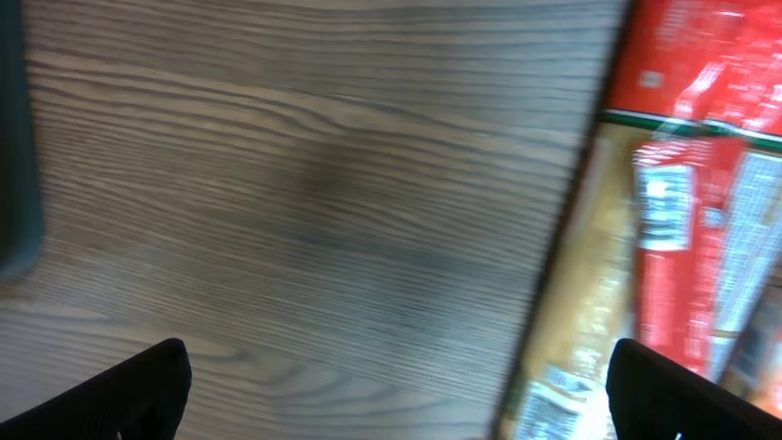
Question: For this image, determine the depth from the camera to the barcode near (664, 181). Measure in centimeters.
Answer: approximately 14.8 cm

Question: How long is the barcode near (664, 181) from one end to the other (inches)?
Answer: approximately 1.3 in

